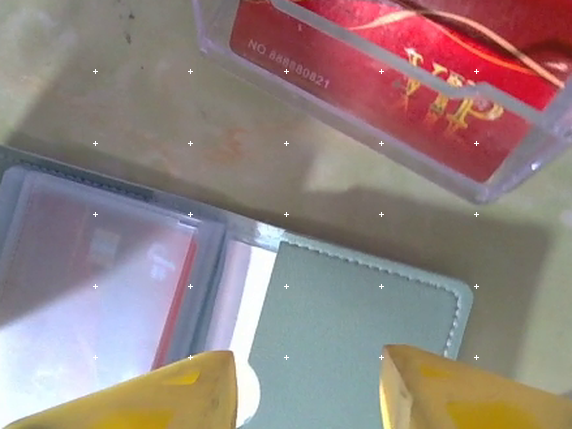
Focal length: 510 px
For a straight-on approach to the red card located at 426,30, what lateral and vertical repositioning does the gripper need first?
0.030 metres right / 0.052 metres up

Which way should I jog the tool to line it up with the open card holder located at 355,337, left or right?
Right

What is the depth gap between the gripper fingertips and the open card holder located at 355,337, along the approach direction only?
0.046 metres

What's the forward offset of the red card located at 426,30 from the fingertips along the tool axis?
0.061 metres

